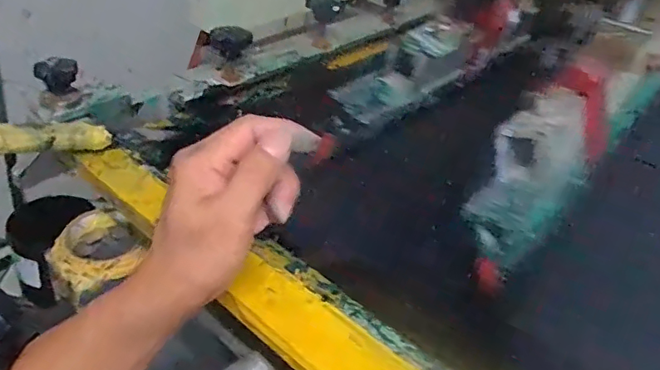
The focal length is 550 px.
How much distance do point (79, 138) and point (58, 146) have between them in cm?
1.8

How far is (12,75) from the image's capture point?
1279mm

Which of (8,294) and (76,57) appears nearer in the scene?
(8,294)

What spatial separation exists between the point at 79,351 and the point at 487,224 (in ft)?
0.856

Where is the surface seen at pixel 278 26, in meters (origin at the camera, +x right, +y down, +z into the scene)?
(-0.068, -0.206, 0.705)

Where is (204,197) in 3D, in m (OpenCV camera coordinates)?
(-0.070, 0.007, 0.302)

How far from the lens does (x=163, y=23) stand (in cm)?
174.4

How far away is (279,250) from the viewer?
0.430 metres

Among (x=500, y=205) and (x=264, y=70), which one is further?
(x=264, y=70)

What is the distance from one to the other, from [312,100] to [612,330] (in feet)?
1.738

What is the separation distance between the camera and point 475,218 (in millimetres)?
374

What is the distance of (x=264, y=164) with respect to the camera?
0.312 meters

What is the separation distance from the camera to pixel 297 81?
67.9cm

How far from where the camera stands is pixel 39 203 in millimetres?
758

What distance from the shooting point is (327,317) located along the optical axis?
13.80 inches

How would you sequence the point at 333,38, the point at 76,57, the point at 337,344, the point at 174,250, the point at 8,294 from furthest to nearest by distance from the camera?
the point at 76,57, the point at 8,294, the point at 333,38, the point at 337,344, the point at 174,250

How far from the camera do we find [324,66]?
0.702m

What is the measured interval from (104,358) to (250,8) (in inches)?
18.85

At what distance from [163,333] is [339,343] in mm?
105

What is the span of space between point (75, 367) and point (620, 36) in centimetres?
47.3

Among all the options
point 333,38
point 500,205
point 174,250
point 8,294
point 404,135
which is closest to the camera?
point 174,250

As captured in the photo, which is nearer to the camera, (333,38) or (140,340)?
(140,340)

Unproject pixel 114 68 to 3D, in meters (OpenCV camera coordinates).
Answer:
(-0.664, -0.358, 1.625)
